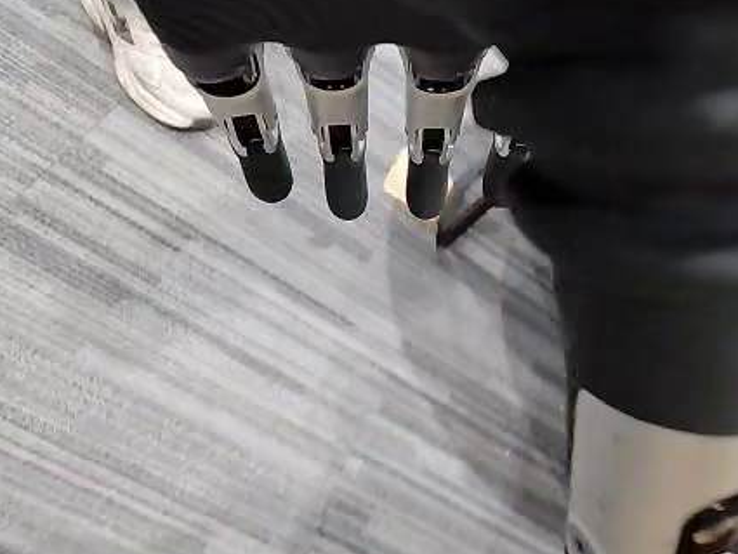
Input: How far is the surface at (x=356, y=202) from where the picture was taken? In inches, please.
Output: 8.0
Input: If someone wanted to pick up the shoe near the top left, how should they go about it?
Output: Check nobody's wearing it first.
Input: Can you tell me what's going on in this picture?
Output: A robotic hand with several jointed fingers hangs above a streaky floor, with a shoe near the top left corner and a small pale object partly hidden behind the fingers.
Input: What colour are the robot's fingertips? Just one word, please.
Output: Black
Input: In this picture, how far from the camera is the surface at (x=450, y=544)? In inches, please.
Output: 23.7
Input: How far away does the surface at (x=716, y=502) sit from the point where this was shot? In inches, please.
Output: 2.8
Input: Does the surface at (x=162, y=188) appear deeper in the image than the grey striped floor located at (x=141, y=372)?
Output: yes
